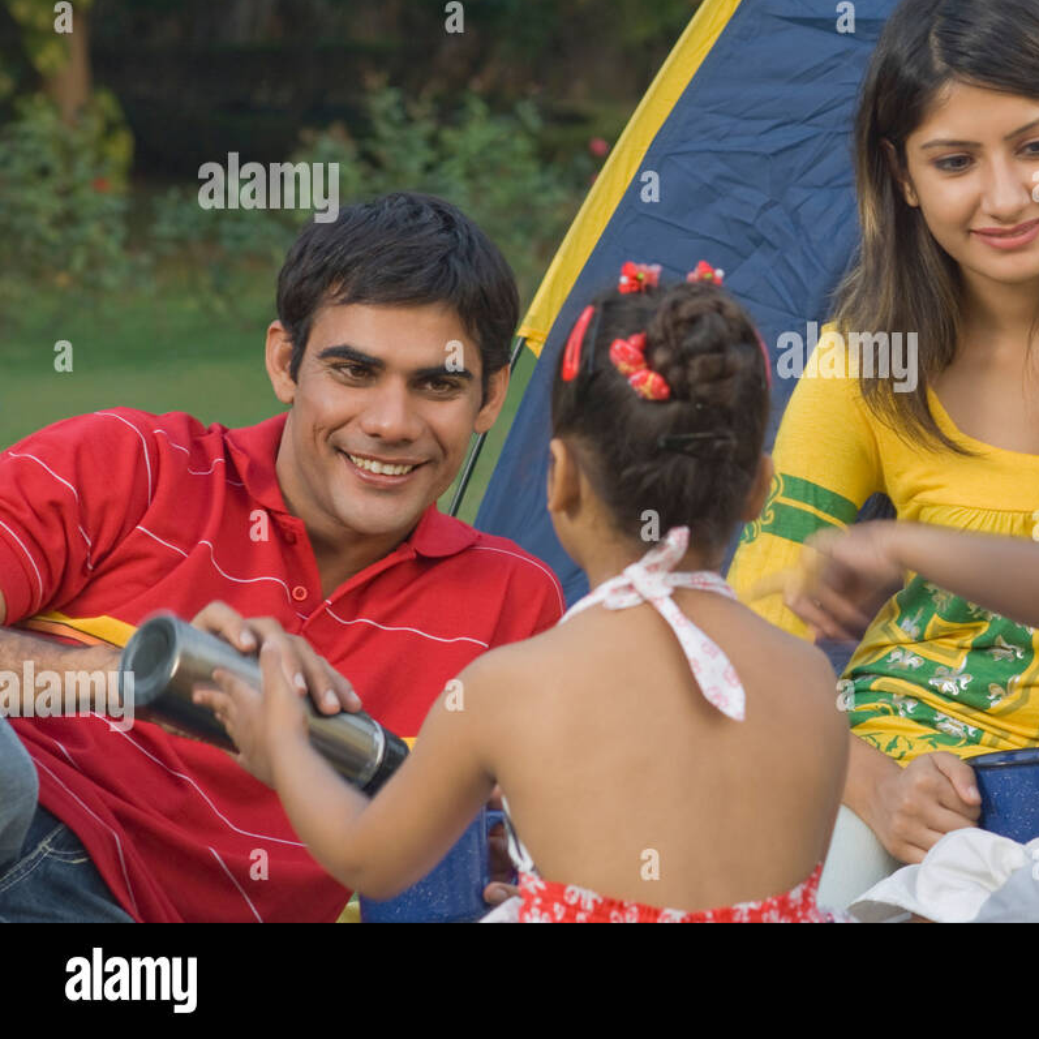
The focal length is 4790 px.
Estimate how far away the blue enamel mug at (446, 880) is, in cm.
325.4
